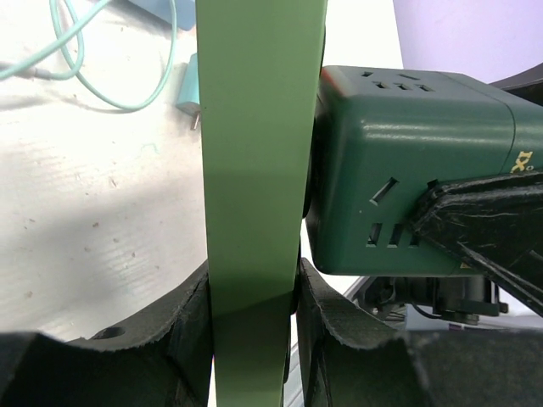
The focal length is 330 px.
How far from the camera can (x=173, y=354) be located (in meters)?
0.071

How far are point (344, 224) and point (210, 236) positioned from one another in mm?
39

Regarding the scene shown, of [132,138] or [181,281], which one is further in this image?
[181,281]

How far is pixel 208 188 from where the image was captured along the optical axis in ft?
0.302

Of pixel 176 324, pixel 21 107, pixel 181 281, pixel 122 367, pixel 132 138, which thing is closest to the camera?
pixel 122 367

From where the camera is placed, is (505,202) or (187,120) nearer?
(505,202)

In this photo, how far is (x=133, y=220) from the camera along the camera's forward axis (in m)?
0.226

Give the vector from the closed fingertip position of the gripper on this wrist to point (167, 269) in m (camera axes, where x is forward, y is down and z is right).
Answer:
(0.095, 0.022, -0.072)

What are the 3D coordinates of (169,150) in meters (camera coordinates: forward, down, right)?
(0.249, -0.042, -0.081)

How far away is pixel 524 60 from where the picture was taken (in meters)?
0.561

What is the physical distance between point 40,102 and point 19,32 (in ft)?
0.123

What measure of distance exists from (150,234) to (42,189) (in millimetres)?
71

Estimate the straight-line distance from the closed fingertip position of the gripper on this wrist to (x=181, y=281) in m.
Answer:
0.126

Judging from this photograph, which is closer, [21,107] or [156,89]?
[21,107]

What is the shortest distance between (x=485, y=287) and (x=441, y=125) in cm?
42.0

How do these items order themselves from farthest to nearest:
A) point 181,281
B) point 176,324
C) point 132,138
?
1. point 181,281
2. point 132,138
3. point 176,324

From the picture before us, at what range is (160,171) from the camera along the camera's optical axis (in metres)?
0.242

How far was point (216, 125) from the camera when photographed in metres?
0.084

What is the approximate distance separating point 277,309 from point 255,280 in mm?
15

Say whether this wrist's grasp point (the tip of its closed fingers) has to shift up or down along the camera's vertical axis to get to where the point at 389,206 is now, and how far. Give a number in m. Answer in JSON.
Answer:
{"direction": "up", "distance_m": 0.024}

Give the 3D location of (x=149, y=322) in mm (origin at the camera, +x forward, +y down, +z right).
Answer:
(78, 28, -30)

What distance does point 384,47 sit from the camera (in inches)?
22.46

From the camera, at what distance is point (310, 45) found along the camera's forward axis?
0.248 ft

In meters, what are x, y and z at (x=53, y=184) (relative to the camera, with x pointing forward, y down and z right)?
(0.190, -0.013, -0.130)

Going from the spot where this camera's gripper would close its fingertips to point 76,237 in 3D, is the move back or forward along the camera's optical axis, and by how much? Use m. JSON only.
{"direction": "forward", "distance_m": 0.050}

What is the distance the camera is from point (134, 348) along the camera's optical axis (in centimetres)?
5.4

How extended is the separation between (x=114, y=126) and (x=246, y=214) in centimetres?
16.7
